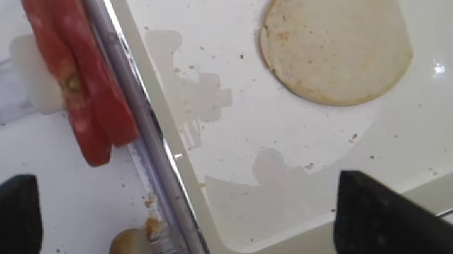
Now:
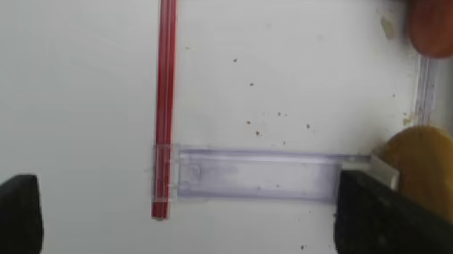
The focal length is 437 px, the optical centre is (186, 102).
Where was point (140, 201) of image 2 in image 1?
out of view
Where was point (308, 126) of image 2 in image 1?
[58, 250]
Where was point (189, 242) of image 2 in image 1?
out of view
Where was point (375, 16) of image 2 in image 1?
[65, 123]
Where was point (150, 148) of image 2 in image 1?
out of view
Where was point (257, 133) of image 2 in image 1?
out of view
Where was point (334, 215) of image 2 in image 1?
on the gripper
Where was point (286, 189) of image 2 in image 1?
out of view
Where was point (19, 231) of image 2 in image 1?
on the gripper
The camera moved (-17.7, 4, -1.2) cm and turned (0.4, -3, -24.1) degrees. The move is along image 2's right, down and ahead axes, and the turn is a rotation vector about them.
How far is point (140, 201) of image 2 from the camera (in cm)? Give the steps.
In image 1: out of view, so can't triangulate
Estimated depth ≈ 30.0 cm
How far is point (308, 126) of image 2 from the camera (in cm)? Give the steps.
In image 1: (58, 250)
Lens distortion: small
Without the rotation = (58, 250) rotated by (-0.4, 3, 24.1) degrees = (33, 191)
Disparity in x = 33 - 308 = -275 px
Pixels from centre = 33 - 186 = -153 px
Depth = (focal length · move right - pixels from centre · move ahead) / disparity = (437 · (-17.7) - (-153) · (-1.2)) / (-275) = (-7734.9 - 183.6) / (-275) = -7918.5 / (-275) = 28.8 cm
